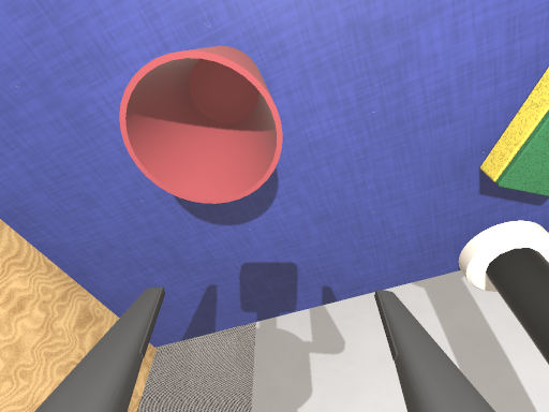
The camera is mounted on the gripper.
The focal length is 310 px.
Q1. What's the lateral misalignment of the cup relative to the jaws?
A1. Left 0.054 meters.

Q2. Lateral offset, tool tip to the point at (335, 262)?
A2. Right 0.070 meters.

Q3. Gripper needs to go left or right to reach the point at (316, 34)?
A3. Right.

